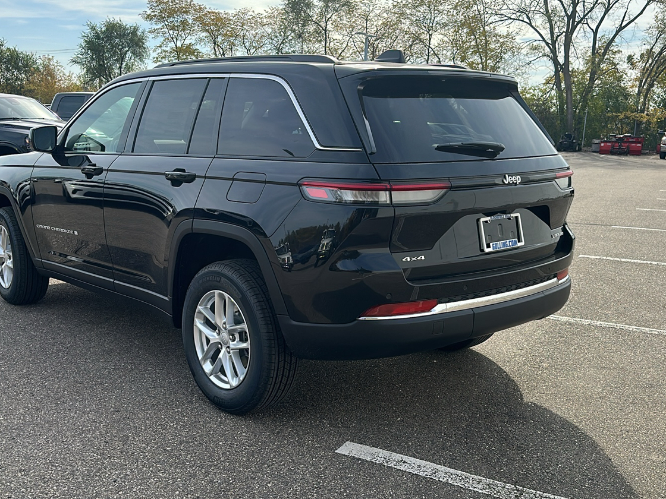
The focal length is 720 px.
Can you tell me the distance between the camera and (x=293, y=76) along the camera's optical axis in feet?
11.8

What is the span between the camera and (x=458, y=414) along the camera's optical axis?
12.5 ft

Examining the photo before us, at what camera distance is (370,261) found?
10.4 ft

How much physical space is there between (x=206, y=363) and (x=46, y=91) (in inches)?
2872

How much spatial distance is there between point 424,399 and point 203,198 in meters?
1.63

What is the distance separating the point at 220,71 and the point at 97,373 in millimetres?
1924

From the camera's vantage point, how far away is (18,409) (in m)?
3.76

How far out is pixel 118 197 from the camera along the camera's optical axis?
14.5ft

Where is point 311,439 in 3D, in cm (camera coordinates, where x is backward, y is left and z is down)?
(-350, 10, 92)

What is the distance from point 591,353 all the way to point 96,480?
3270 millimetres

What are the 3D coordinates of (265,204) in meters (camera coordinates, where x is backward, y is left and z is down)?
(-3.43, 0.32, -0.22)

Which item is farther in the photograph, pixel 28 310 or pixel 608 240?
pixel 608 240

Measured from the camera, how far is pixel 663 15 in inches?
1892

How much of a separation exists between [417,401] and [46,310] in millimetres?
3237

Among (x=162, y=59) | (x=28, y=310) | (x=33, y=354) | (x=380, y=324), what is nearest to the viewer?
(x=380, y=324)

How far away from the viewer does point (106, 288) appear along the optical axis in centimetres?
475

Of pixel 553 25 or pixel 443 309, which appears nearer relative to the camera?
pixel 443 309

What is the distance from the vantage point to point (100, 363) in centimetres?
449

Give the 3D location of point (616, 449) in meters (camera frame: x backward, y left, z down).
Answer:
(-3.44, -1.34, 0.95)

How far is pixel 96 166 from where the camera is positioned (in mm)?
4642

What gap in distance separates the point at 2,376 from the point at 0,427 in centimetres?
76

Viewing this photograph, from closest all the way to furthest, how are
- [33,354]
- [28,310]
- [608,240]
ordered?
[33,354] < [28,310] < [608,240]

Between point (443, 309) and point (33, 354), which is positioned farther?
point (33, 354)
